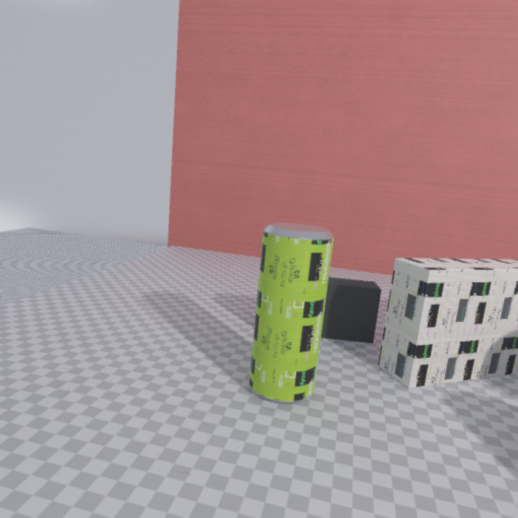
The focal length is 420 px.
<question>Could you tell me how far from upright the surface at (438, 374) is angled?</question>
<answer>0°</answer>
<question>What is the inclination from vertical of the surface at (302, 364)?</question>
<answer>0°</answer>
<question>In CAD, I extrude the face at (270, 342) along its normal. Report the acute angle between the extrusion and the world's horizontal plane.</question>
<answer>0°</answer>
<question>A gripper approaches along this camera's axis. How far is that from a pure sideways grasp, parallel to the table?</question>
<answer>12°</answer>
